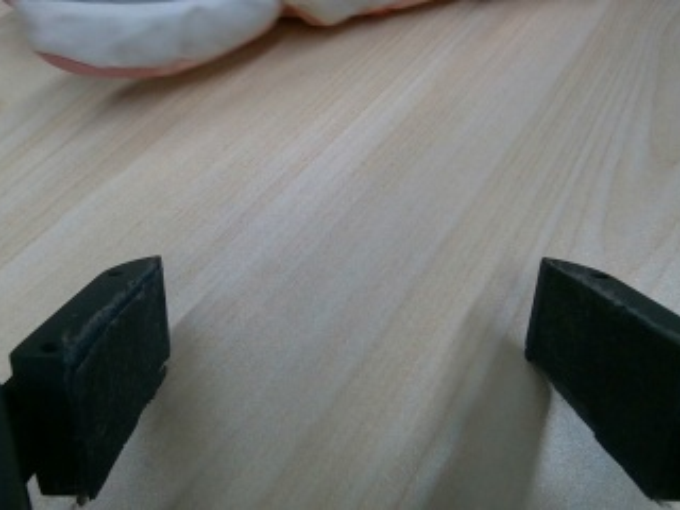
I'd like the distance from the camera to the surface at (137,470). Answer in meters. 0.088m.
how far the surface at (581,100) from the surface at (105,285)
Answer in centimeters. 14.3cm.
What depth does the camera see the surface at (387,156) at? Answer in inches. 5.1in.
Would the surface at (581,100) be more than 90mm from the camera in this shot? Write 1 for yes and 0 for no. 1
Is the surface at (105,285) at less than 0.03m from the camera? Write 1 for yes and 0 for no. 0
